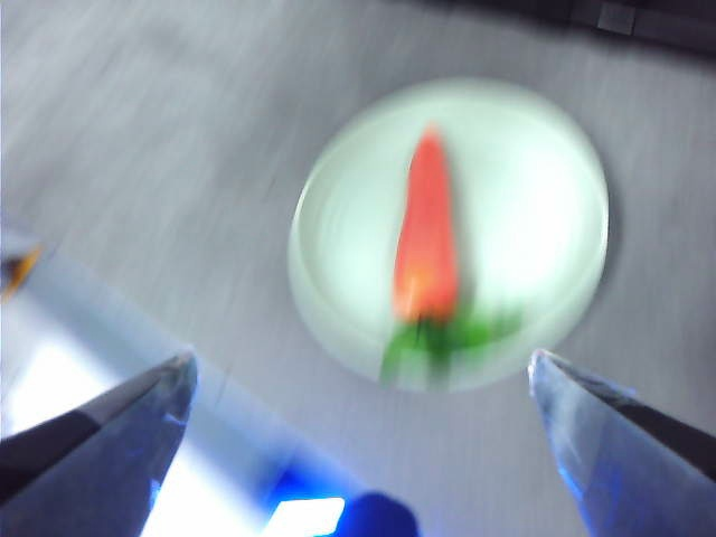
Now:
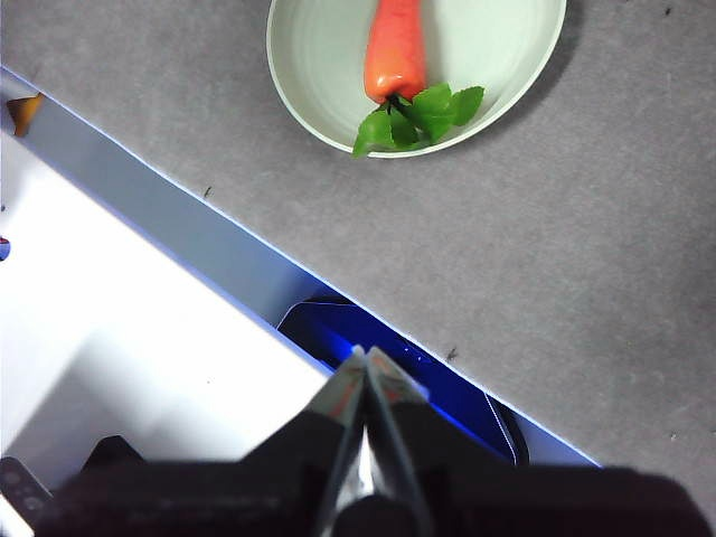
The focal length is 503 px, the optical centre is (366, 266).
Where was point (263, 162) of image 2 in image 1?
[282, 362]
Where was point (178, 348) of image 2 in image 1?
out of view
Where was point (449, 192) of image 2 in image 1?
[486, 415]
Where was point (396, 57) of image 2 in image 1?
[426, 275]
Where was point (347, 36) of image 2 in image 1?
[374, 233]
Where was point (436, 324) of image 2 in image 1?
out of view
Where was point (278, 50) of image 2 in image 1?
[302, 248]
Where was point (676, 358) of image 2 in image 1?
out of view
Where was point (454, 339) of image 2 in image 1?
out of view
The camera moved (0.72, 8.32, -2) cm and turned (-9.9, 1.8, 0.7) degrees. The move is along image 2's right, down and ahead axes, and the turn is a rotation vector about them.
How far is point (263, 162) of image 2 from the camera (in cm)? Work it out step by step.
In image 1: (282, 362)
Lens distortion: small
Corrected for the turn = (282, 362) rotated by (9.9, -1.8, -0.7) degrees = (268, 275)
Shift in y = 275 - 162 = 113 px
Pixels from centre = 275 - 266 = 9 px
Depth = (focal length × move down - pixels from centre × move ahead) / shift = (503 × 8.32 - 9 × (-2)) / 113 = (4184.96 - (-18)) / 113 = 4202.96 / 113 = 37.2 cm
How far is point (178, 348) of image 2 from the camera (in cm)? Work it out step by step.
In image 1: out of view, so can't triangulate
Depth by eye ≈ 38.0 cm
